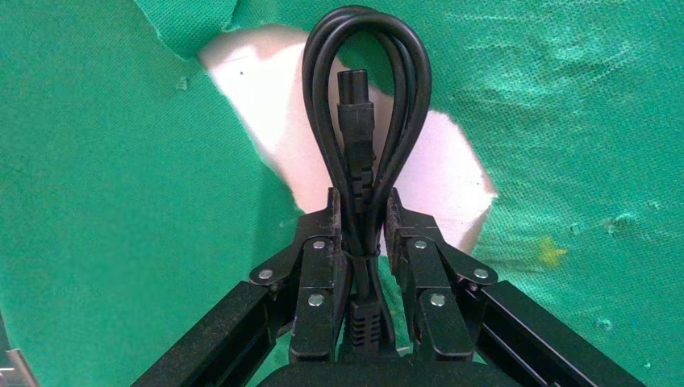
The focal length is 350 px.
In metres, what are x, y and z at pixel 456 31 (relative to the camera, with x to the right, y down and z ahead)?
(0.048, -0.070, 0.147)

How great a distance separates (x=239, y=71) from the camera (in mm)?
172

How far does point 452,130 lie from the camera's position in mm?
164

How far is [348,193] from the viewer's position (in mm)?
154

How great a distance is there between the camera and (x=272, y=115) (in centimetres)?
17.6

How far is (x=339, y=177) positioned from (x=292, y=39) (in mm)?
68

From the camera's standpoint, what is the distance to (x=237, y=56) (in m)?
0.169

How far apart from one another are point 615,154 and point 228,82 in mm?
183

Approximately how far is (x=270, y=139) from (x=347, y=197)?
0.057 meters

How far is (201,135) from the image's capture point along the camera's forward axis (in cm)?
18.8

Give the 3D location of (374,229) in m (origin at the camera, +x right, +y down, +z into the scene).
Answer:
(0.014, 0.014, 0.158)

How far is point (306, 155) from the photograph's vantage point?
18.0cm

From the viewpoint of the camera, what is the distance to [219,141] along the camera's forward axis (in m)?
0.188
